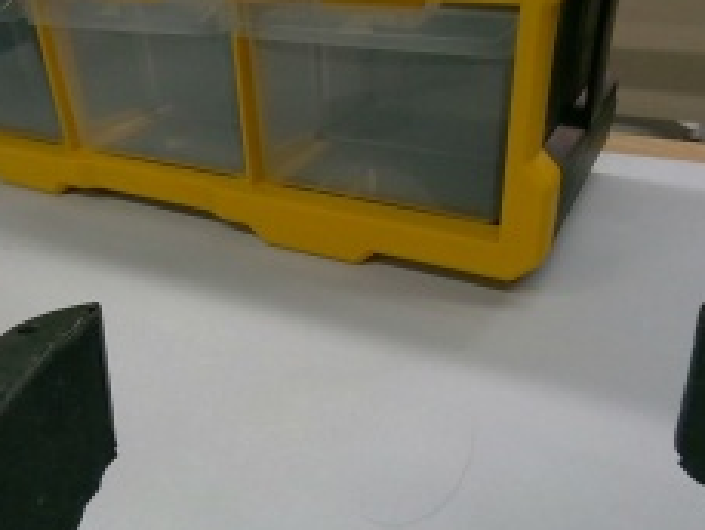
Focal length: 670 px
Relative to the camera, the surface at (210, 155) sits at a depth of 32.3 cm.
The range from the camera to the surface at (564, 269) is 28.4 cm.
The depth of the surface at (247, 124) is 29.6 cm.
Measured in 3D, the distance from the surface at (414, 423) to the surface at (247, 124) is 15.7 cm.
